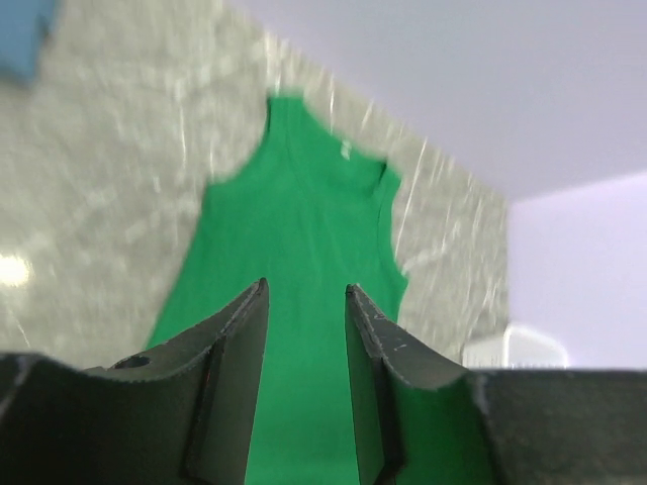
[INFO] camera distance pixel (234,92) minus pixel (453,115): -18.5 centimetres
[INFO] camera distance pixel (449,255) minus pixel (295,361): 26.2 centimetres
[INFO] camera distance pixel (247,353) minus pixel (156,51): -33.3 centimetres
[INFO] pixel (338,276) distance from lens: 56.5 centimetres
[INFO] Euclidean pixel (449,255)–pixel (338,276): 29.7 centimetres
